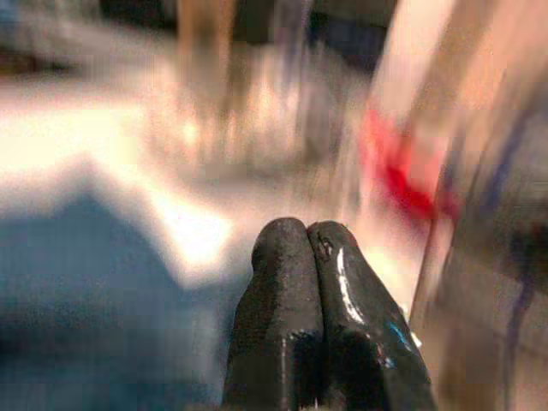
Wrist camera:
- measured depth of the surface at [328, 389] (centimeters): 6
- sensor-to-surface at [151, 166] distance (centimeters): 41
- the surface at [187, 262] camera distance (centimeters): 28
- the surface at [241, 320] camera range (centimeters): 6
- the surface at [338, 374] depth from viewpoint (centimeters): 6
